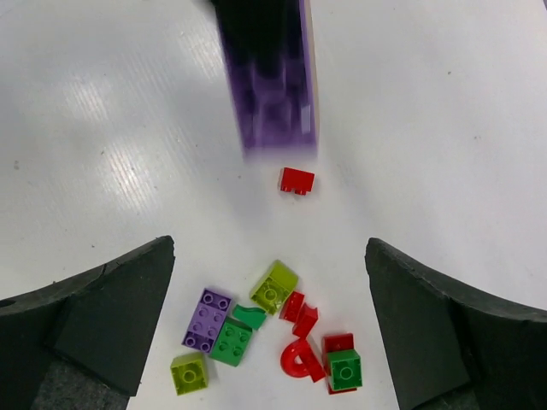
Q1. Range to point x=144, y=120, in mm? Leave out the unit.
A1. 346

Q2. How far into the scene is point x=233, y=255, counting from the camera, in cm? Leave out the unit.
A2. 36.2

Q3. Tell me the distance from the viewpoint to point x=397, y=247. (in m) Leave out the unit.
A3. 0.384

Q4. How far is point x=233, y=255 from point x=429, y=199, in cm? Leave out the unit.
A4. 23.2

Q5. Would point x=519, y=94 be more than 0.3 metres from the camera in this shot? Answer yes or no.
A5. Yes

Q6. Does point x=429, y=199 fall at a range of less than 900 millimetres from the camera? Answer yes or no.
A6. Yes

